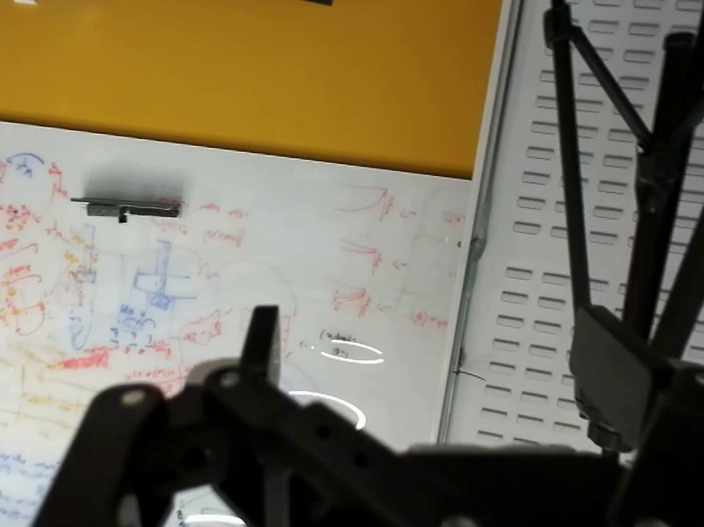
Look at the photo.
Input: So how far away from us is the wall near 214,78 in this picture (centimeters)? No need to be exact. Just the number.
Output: 139
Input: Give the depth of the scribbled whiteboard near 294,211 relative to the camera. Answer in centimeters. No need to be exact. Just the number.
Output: 140
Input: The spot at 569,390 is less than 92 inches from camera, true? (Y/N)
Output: Y
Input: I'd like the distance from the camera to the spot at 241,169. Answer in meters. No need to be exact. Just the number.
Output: 1.41
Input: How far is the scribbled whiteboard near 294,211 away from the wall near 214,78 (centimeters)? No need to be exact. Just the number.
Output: 41
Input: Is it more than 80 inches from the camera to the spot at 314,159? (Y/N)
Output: N
